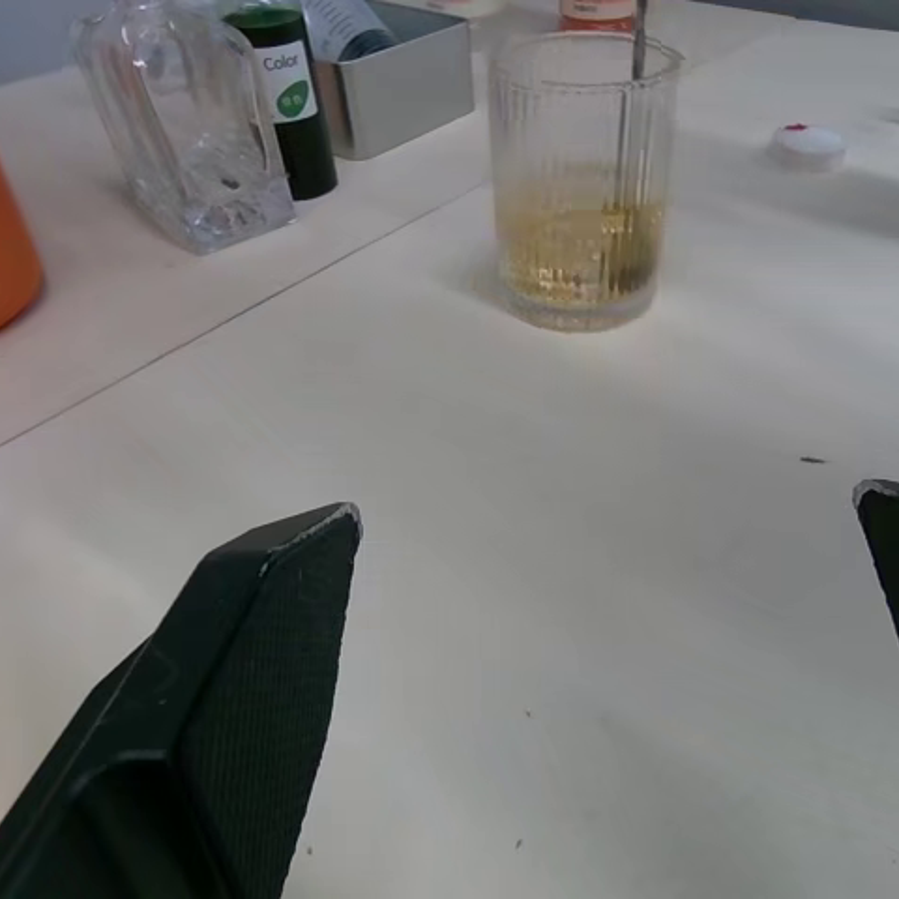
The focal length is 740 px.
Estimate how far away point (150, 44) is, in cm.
30.4
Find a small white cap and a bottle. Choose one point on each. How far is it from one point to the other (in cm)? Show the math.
Small white cap: pixel (806, 148), depth ~ 40.6 cm
Bottle: pixel (173, 75), depth ~ 30.8 cm
Difference in the image plane ~ 30.3 cm
Depth difference = 40.6 - 30.8 = 9.8 cm
Total distance = sqrt(difference in the image plane**2 + depth difference**2) = sqrt(30.3**2 + 9.8**2) = 31.8 cm
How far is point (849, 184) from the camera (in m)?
0.40
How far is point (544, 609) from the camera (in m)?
0.20
